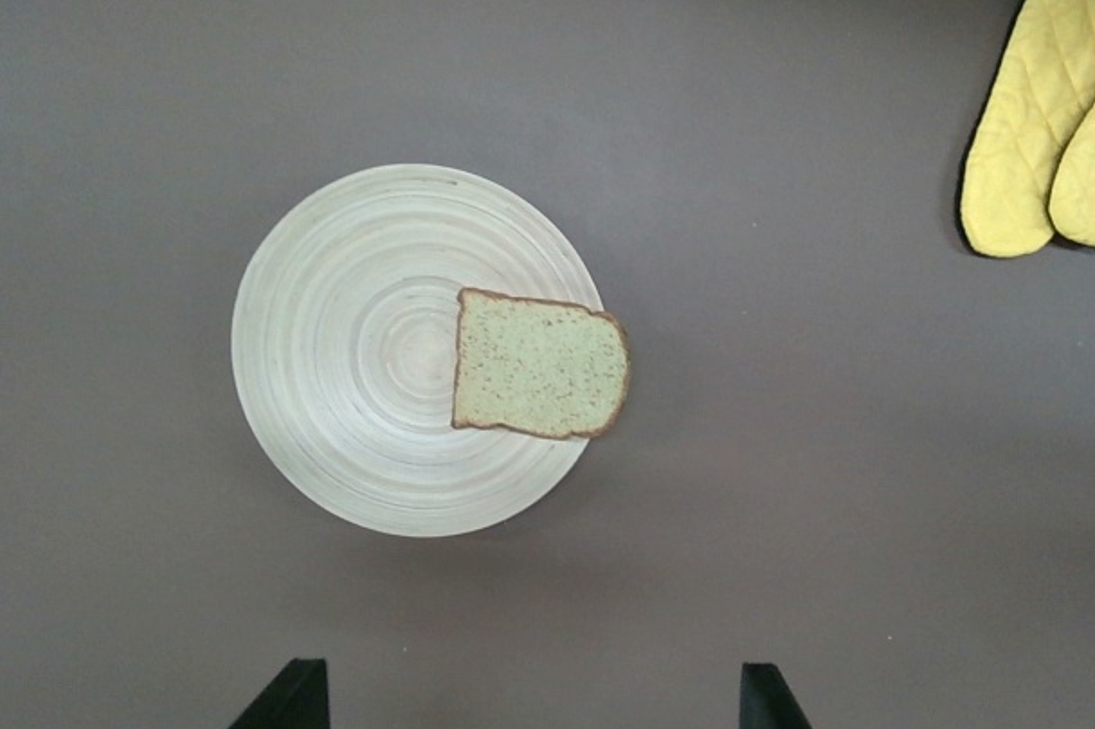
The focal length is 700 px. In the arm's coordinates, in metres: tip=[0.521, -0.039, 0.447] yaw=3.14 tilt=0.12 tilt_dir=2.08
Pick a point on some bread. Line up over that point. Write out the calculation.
Bread: pixel (542, 364)
Spot straight below the gripper: (539, 394)
Offset right in the picture: about 0.004 m
Offset up in the picture: about 0.024 m
Picture right, in the arm's axes = (cos(yaw), sin(yaw)) = (cos(3.14), sin(3.14)) = (-1.000, 0.002)
Picture up, in the arm's axes = (-sin(yaw), cos(yaw)) = (-0.002, -1.000)
Move = offset right * picture right + offset up * picture up = 0.004 * (-1.000, 0.002) + 0.024 * (-0.002, -1.000) = (-0.004, -0.024) m
Goal = tip + move = (0.521, -0.039) + (-0.004, -0.024) = (0.517, -0.063) m
Length of the move = sqrt((-0.004)^2 + (-0.024)^2) = 0.024 m
Lined up to begin with (within 0.02 m)? 0.024 >= 0.02, so no
